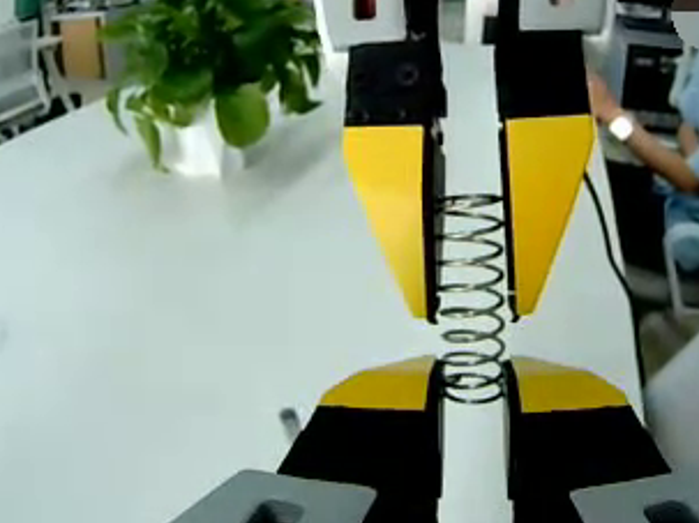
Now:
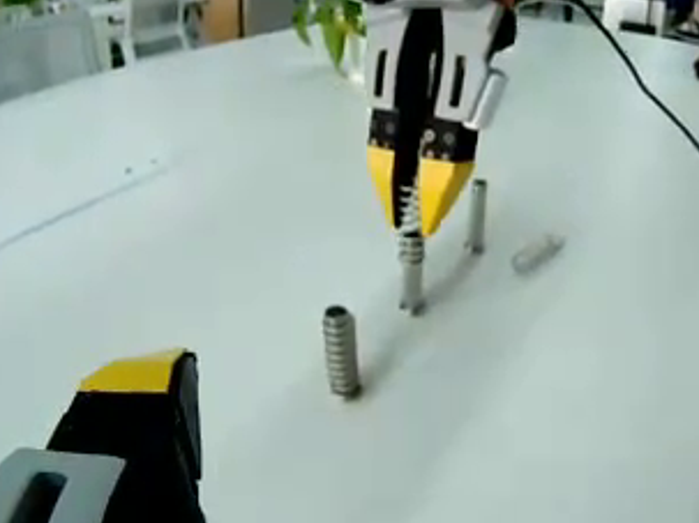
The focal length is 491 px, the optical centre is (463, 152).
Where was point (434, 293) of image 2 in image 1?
out of view
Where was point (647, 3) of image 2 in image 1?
out of view
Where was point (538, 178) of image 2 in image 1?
[379, 322]
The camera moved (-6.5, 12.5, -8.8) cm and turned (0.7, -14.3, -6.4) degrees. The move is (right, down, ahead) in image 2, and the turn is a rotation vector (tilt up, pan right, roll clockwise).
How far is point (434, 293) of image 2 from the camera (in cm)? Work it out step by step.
Match in image 1: out of view, so can't triangulate
Estimated depth ~ 32.1 cm
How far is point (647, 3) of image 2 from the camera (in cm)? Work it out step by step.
Match in image 1: out of view, so can't triangulate
Estimated depth ~ 434.3 cm
